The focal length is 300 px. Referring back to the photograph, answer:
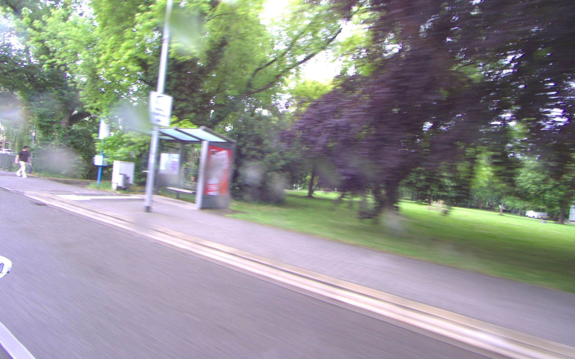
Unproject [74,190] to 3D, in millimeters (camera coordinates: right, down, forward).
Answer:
(-9252, 130, 12743)

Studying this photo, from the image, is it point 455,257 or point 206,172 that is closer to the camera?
point 455,257

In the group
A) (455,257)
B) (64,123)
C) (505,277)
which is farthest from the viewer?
(64,123)

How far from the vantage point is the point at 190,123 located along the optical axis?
46.3ft

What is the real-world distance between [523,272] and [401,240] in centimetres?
308

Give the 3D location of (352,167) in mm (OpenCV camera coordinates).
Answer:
(1607, -480, 7473)

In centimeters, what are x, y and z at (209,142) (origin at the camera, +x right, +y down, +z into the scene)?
(-328, -179, 1222)

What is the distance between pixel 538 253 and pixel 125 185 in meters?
15.7

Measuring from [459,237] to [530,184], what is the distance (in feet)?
130

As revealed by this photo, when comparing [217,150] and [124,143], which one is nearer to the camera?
[217,150]

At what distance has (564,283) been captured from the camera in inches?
234

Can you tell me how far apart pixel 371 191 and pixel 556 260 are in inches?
218

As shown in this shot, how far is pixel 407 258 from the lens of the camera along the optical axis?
6.62m

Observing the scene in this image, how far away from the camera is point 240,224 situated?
8.56 metres

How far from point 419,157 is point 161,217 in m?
8.37

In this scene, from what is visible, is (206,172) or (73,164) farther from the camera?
(73,164)

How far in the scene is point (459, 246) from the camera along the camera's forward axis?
31.2ft

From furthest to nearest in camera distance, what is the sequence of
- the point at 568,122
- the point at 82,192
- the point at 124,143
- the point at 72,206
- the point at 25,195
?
the point at 124,143
the point at 82,192
the point at 25,195
the point at 72,206
the point at 568,122

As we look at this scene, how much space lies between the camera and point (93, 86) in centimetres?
1584

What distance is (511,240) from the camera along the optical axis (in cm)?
1326

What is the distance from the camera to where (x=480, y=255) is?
8.11 meters

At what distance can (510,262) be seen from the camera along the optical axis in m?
7.71

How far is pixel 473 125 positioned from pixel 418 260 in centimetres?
301
